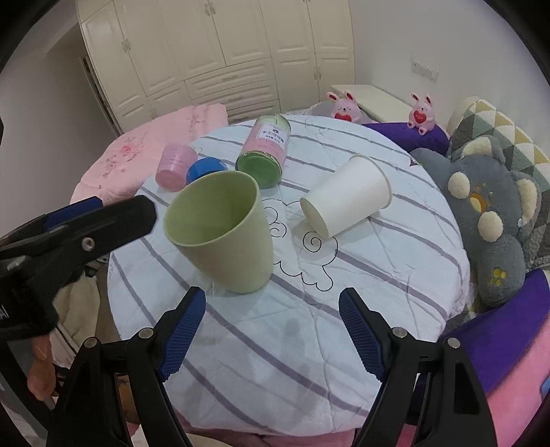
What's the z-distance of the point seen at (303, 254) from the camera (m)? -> 0.225
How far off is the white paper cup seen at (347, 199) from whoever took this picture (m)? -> 0.198
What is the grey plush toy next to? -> The round striped table
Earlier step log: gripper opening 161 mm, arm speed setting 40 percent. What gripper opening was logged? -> The logged gripper opening was 161 mm.
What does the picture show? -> A black gripper reaches over a round striped table holding several cups and a pink-and-green container.
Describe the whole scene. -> A round table with a white and grey striped top stands in a room, with pale cups, a small pink cup and a pink-and-green container on it. Black gripper parts fill the left and lower edges of the view. Around the table are a grey plush toy, pink fabric, pink rabbit figures and cream cabinets.
